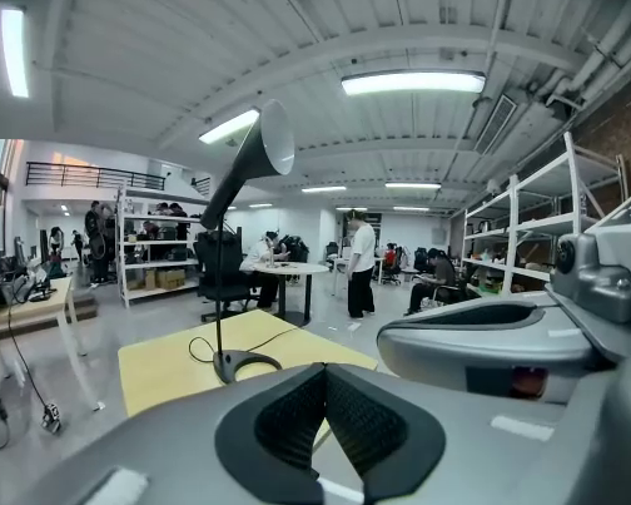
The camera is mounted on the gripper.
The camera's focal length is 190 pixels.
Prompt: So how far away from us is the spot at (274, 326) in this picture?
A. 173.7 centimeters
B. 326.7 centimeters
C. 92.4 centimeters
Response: C

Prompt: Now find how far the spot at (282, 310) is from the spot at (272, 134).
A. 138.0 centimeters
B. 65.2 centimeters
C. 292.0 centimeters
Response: C

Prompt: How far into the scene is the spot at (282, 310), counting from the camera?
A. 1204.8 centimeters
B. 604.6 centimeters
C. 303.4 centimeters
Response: C

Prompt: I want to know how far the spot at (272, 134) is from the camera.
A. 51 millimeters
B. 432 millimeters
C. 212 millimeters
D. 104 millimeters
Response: B

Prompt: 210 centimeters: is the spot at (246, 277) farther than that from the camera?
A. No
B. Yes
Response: B

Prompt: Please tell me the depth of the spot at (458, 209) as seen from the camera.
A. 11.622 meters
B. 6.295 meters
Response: B

